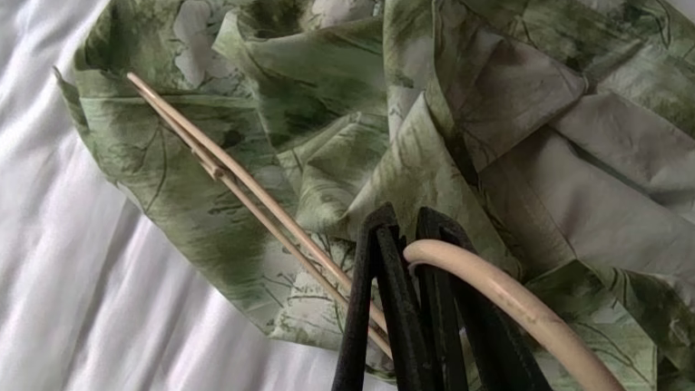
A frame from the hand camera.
Which of these is closer to the viewer: the crumpled shirt at pixel (512, 146) or the spot at (34, 73)?
a: the crumpled shirt at pixel (512, 146)
b: the spot at (34, 73)
a: the crumpled shirt at pixel (512, 146)

How far is the spot at (90, 195) from where the picture was taken?
a: 16 inches
b: 34 inches
c: 73 inches
a: 16 inches

Tell me the distance from the camera to the spot at (269, 263).
a: 29 inches
b: 14 inches
c: 42 inches
d: 20 inches
b: 14 inches

